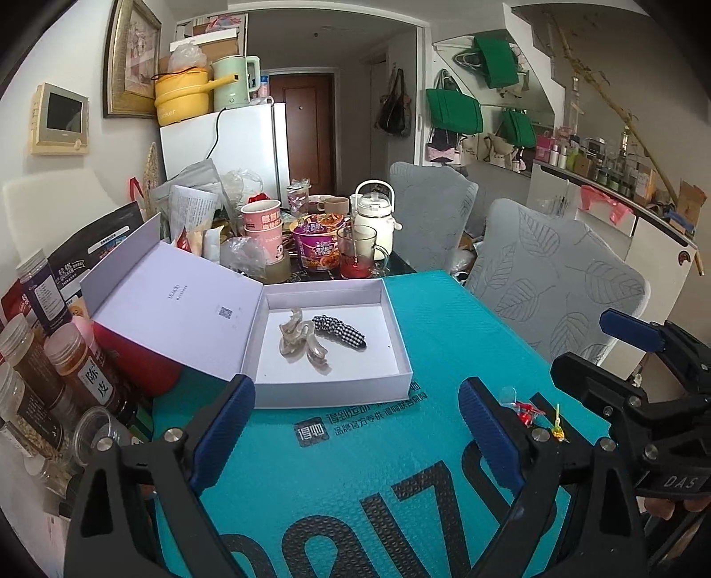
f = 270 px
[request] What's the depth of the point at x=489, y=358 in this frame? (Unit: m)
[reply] Approx. 0.401 metres.
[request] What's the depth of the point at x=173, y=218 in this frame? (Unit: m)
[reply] Approx. 0.530 metres.
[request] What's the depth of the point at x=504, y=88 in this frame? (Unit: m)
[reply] Approx. 1.574 metres.
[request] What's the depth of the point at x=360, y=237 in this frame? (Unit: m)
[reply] Approx. 0.596 metres.
